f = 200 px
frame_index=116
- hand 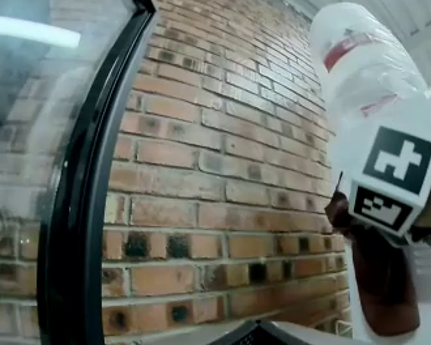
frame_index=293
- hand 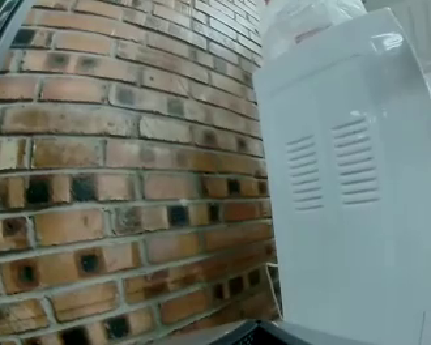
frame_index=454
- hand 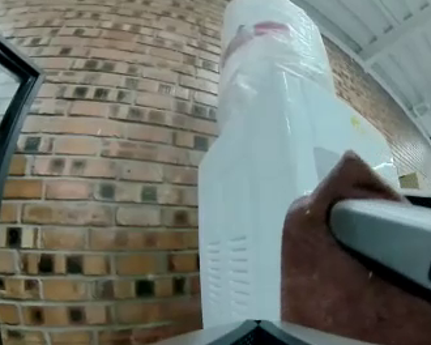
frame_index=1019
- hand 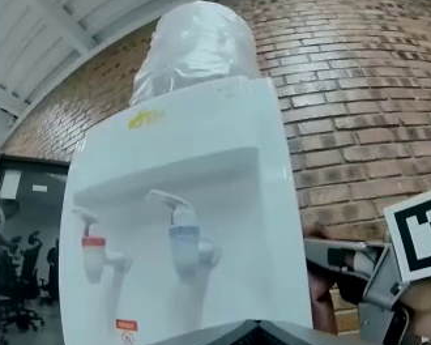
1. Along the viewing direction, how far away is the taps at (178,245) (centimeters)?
The camera sees the taps at (178,245) at a depth of 14.4 centimetres.
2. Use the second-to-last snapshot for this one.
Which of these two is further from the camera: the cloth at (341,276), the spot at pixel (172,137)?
Of the cloth at (341,276) and the spot at pixel (172,137), the one farther from the camera is the spot at pixel (172,137).
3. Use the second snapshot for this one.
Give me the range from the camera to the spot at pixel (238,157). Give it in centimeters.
In camera coordinates, the spot at pixel (238,157) has a depth of 52.9 centimetres.
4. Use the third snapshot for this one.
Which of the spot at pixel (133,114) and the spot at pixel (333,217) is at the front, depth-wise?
Between the spot at pixel (133,114) and the spot at pixel (333,217), the one closer to the camera is the spot at pixel (333,217).
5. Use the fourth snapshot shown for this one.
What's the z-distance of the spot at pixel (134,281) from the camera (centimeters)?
The distance from the camera to the spot at pixel (134,281) is 19.9 centimetres.
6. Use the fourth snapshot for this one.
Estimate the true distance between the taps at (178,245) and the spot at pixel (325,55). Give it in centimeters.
Going straight from the taps at (178,245) to the spot at pixel (325,55) covers 95.6 centimetres.
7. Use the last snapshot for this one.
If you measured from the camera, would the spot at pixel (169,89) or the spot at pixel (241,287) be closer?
When the spot at pixel (169,89) and the spot at pixel (241,287) are compared by distance to the camera, the closer is the spot at pixel (241,287).
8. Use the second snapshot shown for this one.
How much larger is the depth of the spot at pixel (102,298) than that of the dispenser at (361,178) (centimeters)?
The additional distance from the camera to the spot at pixel (102,298), beyond the dispenser at (361,178), is 4.6 centimetres.
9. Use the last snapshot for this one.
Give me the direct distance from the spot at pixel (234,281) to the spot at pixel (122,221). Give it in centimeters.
From the spot at pixel (234,281) to the spot at pixel (122,221) it is 15.9 centimetres.
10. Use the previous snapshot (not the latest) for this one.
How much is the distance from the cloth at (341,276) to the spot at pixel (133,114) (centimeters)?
The estimated distance from the spot at pixel (133,114) to the cloth at (341,276) is 64.4 centimetres.
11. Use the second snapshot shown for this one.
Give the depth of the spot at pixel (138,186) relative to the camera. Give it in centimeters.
The spot at pixel (138,186) has a depth from the camera of 36.3 centimetres.
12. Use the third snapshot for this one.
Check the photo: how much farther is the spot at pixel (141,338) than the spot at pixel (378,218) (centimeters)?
Seen from the camera, the spot at pixel (141,338) lies further off than the spot at pixel (378,218) by about 29.5 centimetres.
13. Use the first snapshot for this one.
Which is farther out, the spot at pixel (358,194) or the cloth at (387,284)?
Depth comparison of the spot at pixel (358,194) and the cloth at (387,284): the farther is the cloth at (387,284).
